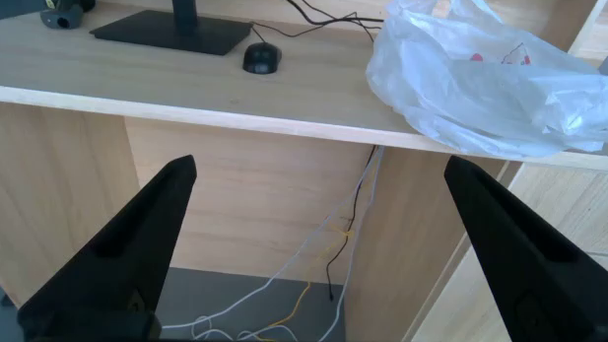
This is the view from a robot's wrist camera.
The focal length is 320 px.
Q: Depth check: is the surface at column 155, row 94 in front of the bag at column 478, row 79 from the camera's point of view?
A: No
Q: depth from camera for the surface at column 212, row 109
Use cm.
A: ~28.7 cm
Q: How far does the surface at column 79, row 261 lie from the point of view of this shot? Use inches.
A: ~3.0 in
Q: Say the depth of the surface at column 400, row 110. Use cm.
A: ~34.4 cm
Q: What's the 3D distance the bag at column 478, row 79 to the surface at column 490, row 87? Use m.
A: ~0.013 m
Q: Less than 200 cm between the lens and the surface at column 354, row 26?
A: Yes
